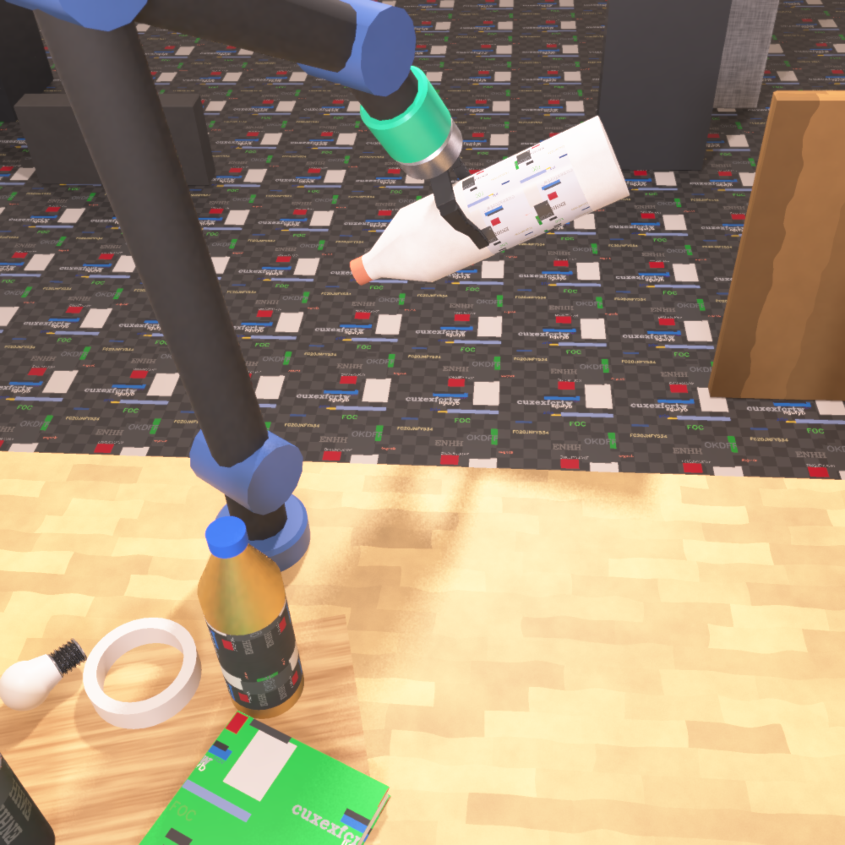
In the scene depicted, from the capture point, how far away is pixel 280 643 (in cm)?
76.0

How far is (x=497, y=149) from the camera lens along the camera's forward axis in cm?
298.2

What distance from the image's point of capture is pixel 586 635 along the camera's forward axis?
86.4 centimetres

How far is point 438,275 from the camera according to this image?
1039 millimetres

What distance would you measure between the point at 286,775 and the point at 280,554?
0.721 feet

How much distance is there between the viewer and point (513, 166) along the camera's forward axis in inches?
38.61

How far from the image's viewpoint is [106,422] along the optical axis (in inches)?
82.47

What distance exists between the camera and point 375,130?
0.86 meters

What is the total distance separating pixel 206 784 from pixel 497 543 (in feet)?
1.17

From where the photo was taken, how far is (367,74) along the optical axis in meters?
0.77

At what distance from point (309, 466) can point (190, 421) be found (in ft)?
3.68

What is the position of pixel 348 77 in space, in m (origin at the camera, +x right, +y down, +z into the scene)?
(-0.061, -0.286, 0.778)

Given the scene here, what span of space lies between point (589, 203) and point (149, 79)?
509 millimetres

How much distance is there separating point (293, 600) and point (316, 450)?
3.643ft

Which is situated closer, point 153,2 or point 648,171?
point 153,2

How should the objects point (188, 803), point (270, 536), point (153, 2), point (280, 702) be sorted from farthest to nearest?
point (270, 536) → point (280, 702) → point (188, 803) → point (153, 2)

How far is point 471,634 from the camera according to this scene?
869 millimetres

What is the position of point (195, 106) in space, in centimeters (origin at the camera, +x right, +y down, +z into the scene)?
(-65.8, -91.6, 272.9)

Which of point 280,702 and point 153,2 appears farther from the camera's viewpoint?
point 280,702

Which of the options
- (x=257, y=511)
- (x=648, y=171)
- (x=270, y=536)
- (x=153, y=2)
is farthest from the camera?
(x=648, y=171)

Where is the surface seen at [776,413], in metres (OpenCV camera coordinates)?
(0.766, -0.019, 2.038)

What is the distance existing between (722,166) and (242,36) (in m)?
2.48

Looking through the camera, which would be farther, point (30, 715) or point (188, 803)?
point (30, 715)
